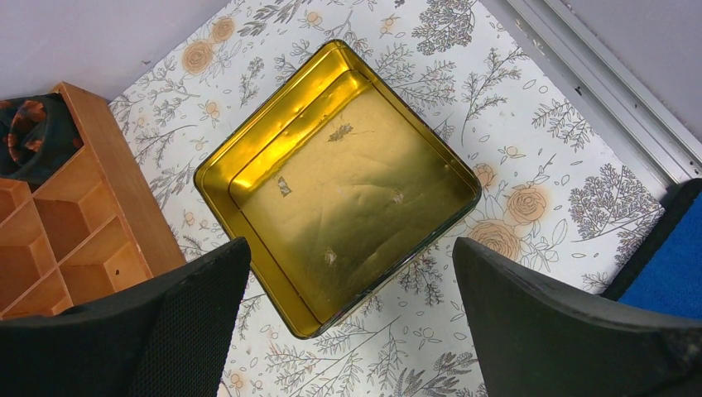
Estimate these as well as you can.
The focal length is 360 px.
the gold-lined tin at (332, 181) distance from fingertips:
17.3 centimetres
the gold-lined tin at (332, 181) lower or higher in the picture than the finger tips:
higher
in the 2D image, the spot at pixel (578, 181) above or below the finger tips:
above
